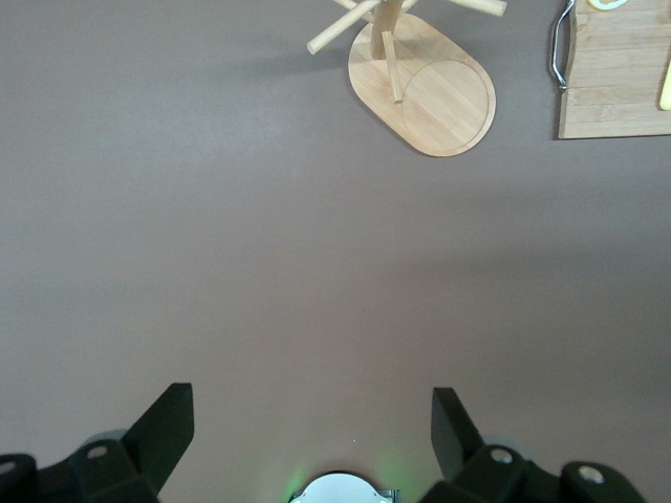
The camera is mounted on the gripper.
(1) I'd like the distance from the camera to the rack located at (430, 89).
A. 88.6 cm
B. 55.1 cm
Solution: B
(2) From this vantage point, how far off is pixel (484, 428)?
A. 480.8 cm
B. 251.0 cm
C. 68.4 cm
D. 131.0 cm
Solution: C
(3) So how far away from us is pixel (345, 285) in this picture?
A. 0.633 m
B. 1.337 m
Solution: A
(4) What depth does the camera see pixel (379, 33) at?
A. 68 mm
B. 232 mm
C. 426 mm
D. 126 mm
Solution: C
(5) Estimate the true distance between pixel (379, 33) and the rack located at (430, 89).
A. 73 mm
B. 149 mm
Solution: B
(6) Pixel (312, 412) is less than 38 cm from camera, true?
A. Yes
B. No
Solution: B
